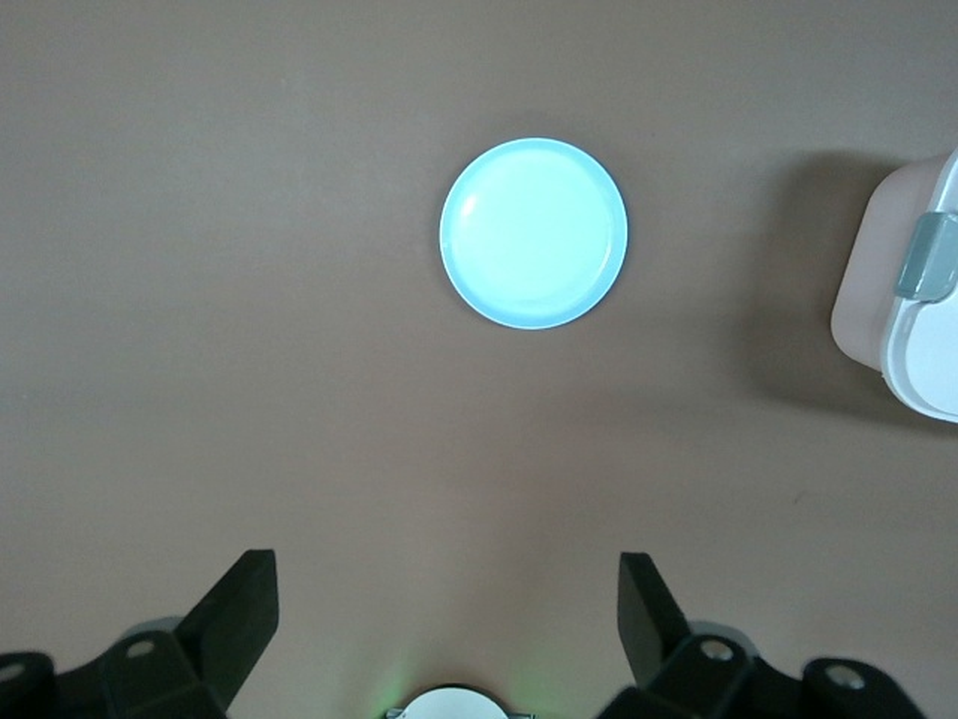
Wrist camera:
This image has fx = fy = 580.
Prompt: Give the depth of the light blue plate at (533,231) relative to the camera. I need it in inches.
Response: 23.1 inches

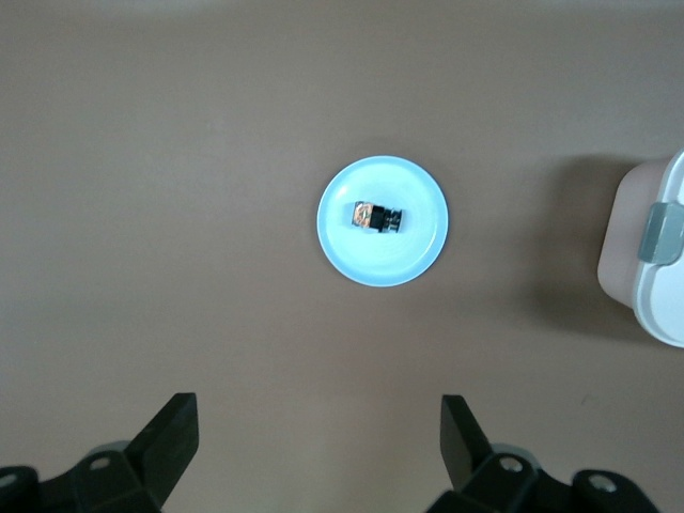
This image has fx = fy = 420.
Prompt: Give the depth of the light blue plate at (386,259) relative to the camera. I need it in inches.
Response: 24.1 inches

